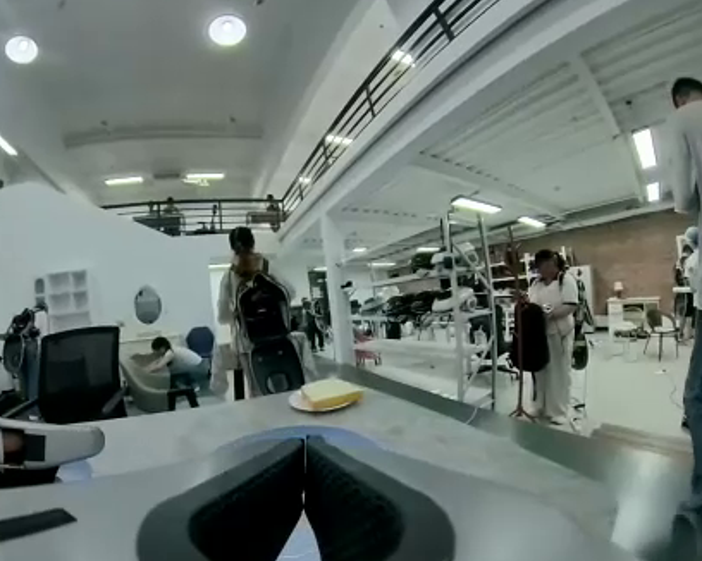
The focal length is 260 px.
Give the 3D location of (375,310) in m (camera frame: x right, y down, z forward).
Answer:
(0.347, 0.410, 3.580)

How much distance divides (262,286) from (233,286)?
178mm

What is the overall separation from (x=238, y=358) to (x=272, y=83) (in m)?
5.370

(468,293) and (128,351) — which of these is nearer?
(468,293)

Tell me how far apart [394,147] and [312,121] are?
3.711 m

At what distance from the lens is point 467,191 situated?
398.7 centimetres

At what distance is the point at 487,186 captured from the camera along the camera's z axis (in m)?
3.650

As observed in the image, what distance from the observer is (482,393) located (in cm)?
245.4

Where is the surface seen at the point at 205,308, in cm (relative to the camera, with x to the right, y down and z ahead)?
(-229.0, 41.9, 369.5)

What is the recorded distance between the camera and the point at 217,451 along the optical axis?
315mm

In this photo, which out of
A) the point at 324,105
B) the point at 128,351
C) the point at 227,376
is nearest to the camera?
the point at 227,376

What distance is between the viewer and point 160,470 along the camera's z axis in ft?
0.823

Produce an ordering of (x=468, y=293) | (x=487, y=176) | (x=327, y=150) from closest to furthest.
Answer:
1. (x=468, y=293)
2. (x=487, y=176)
3. (x=327, y=150)

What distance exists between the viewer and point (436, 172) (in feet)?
10.066

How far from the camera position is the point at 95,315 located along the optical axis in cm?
258.9

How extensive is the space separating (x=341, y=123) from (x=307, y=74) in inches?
55.05

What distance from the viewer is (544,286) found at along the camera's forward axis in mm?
2094

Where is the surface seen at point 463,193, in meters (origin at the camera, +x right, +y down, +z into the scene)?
(1.797, -1.384, 4.039)

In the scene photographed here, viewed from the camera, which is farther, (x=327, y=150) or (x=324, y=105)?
(x=324, y=105)

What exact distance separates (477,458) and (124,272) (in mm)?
4414

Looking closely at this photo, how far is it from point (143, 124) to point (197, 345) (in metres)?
5.234

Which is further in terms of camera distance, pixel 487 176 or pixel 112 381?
pixel 487 176

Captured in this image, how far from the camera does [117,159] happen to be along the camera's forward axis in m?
4.783
